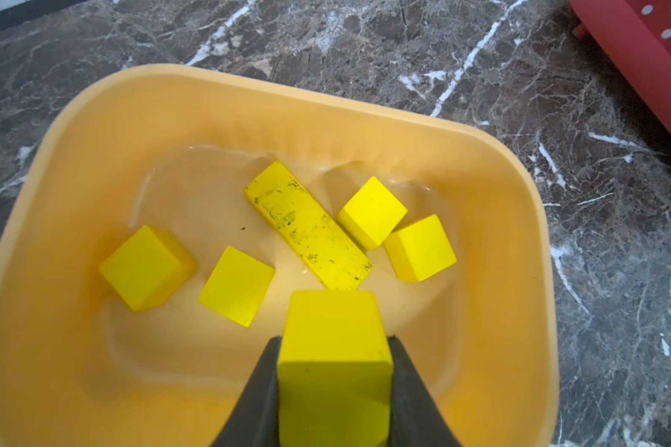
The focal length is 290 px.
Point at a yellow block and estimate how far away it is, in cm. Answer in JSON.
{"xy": [332, 374], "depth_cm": 7.4}
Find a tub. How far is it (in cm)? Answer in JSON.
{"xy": [38, 223], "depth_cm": 12.1}
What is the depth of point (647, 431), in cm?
20.4
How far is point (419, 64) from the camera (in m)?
0.246
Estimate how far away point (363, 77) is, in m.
0.234
